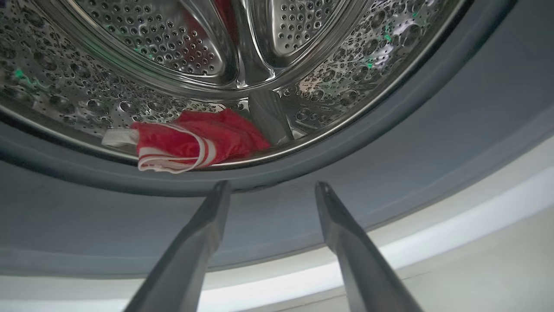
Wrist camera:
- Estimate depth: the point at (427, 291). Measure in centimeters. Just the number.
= 35.6
